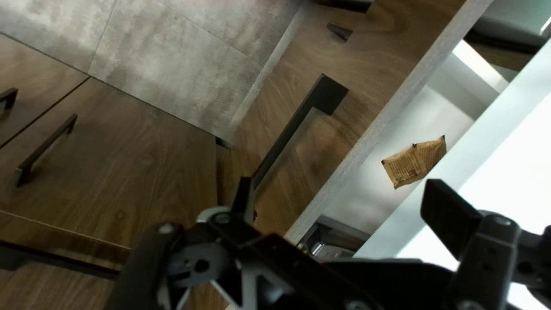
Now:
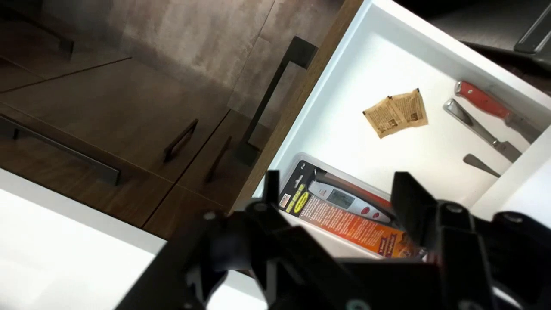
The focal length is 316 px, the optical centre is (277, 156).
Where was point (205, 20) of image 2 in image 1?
out of view
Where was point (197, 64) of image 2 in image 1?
[35, 12]
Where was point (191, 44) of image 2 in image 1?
out of view
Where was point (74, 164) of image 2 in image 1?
out of view
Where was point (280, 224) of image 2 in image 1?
on the gripper
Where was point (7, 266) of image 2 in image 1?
out of view
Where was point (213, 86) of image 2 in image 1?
[64, 45]
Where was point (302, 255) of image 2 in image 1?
on the gripper
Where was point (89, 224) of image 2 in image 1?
out of view
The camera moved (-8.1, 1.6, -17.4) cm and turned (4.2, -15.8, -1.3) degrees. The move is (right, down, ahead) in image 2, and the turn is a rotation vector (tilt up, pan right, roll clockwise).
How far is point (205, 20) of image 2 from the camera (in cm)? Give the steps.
Match in image 1: out of view, so can't triangulate
Depth by eye ≈ 114.5 cm
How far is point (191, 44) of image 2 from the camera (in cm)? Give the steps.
Match in image 1: out of view, so can't triangulate
Depth by eye ≈ 118.5 cm
